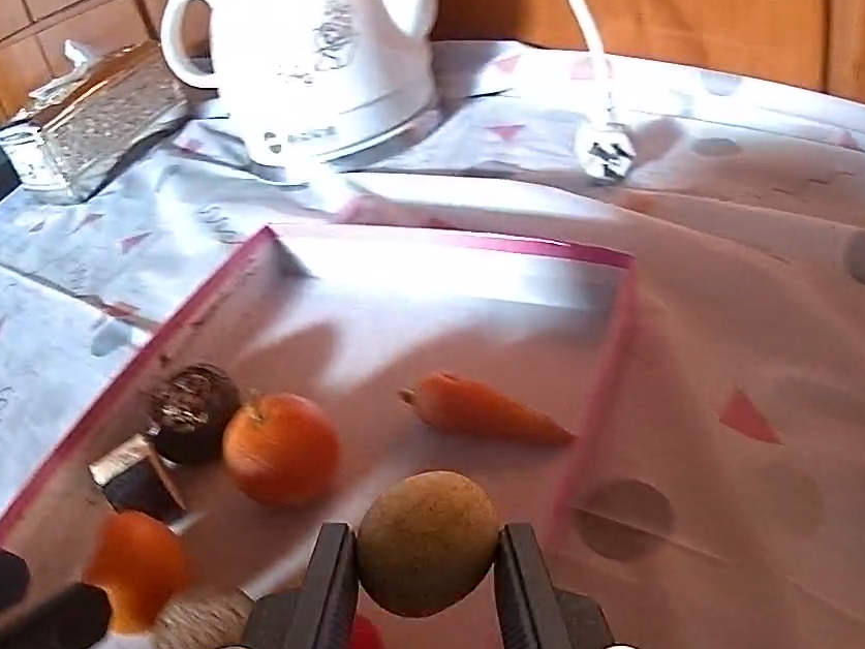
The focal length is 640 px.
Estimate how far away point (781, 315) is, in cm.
23.9
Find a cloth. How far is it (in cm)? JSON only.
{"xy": [854, 277], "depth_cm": 24.7}
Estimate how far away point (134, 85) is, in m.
0.538
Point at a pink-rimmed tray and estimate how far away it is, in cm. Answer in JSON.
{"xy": [337, 314], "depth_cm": 29.6}
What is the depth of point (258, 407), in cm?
21.0
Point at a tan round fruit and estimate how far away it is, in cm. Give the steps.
Location: (429, 533)
Edge pixels: (397, 485), (456, 602)
Apparent size = √((456 − 397)² + (602 − 485)²) = 131 px
Physical size ≈ 2.4 cm
Depth = focal length × physical size ÷ apparent size = 640 × 2.4 ÷ 131 = 11.7 cm
